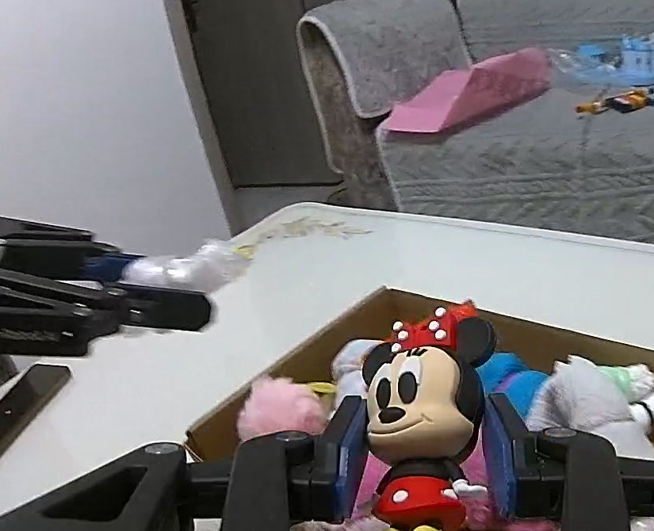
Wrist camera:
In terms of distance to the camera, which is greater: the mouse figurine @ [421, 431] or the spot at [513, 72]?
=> The spot at [513, 72].
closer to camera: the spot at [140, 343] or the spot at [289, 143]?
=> The spot at [140, 343].
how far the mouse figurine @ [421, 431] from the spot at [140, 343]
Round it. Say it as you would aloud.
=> Fifty-eight centimetres.
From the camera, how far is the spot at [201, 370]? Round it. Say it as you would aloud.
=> Fifty-seven centimetres.
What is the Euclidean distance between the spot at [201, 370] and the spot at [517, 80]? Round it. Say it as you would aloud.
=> One hundred fourteen centimetres.
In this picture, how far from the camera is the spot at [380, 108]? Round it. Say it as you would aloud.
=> One hundred fifty-eight centimetres.
